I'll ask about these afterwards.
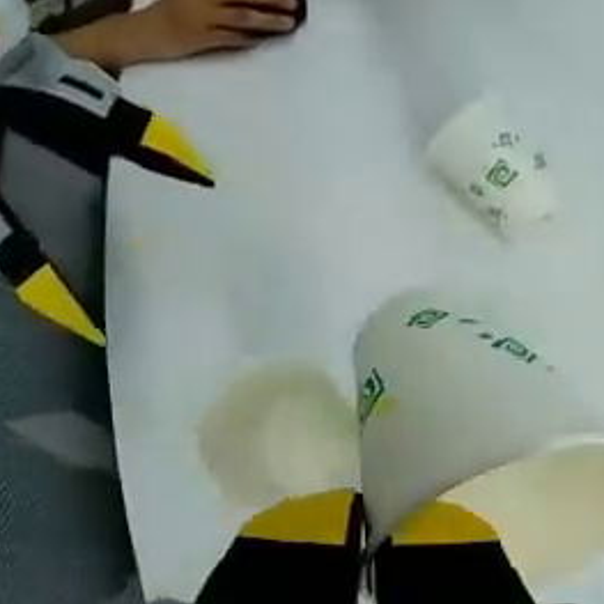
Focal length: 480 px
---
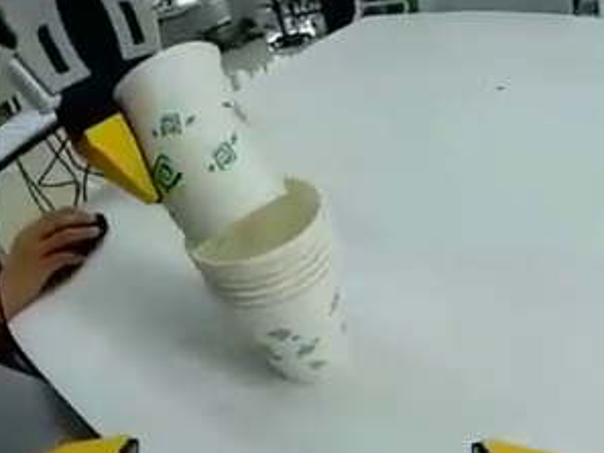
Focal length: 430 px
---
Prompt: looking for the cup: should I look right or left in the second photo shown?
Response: left

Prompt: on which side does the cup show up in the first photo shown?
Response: right

